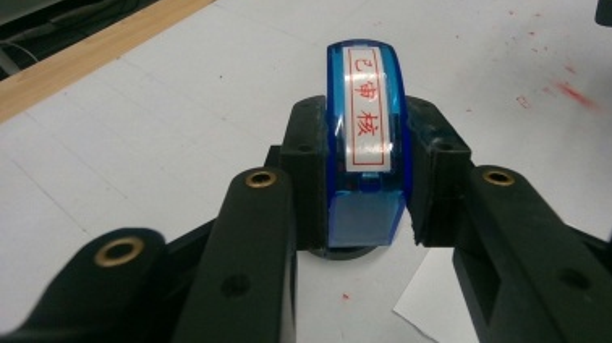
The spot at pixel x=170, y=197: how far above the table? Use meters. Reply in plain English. It's 0.000 m up.
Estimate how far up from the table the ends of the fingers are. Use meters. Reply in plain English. The tips are 0.122 m up.
